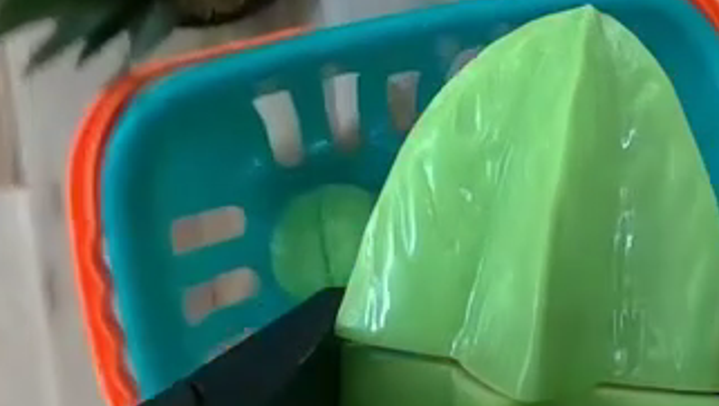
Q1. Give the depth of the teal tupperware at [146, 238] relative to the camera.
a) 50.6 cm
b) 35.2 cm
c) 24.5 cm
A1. c

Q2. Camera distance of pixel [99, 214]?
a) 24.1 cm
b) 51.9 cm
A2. a

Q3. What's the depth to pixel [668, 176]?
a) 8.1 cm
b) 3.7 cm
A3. a

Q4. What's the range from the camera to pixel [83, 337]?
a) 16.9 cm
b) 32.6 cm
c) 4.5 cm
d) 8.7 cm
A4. b

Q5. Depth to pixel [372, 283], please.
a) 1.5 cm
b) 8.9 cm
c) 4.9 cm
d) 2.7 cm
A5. b

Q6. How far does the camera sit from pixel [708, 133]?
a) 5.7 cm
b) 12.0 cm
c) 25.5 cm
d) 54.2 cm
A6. c

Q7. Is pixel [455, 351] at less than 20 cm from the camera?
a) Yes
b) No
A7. a

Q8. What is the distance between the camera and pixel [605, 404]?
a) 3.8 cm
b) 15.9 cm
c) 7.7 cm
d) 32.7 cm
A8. c

